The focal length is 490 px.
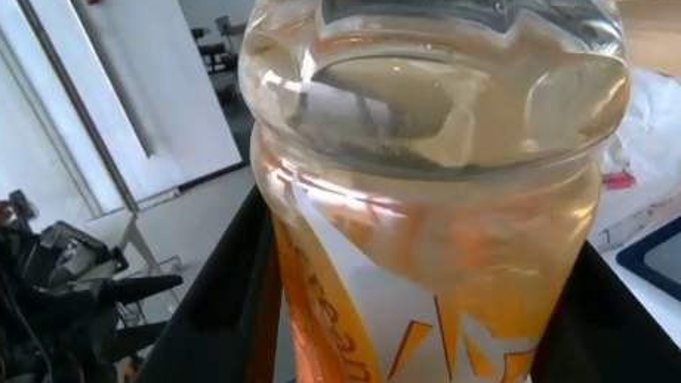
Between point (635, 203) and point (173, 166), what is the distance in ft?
13.238

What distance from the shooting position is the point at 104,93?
3.788m

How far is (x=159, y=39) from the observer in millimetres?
3708

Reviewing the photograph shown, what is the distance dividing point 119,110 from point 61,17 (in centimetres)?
73.1

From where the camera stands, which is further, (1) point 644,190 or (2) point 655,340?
(1) point 644,190

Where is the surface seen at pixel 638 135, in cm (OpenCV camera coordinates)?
(33.2, -6.3, 53.3)

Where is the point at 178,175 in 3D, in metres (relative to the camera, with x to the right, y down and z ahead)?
(-1.356, -0.131, 4.123)

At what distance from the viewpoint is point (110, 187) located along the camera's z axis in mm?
3846

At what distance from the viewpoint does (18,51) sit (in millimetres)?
3438

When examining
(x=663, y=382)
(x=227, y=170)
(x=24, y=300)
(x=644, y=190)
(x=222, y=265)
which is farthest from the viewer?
(x=227, y=170)

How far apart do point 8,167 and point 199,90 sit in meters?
1.438

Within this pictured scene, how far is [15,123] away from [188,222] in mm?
1375

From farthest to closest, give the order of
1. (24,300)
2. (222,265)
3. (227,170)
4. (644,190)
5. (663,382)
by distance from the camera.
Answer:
(227,170), (24,300), (644,190), (222,265), (663,382)

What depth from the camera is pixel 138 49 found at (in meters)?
3.693

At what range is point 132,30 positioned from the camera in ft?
11.955

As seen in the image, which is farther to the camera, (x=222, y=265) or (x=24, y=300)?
(x=24, y=300)

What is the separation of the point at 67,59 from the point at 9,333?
3.688 meters

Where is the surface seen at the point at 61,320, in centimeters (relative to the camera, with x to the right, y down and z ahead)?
(-29.6, 13.7, 52.3)

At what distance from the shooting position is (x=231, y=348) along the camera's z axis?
0.250 ft

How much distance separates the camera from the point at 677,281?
299mm

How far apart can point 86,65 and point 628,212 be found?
13.161 feet

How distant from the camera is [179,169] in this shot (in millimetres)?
4112
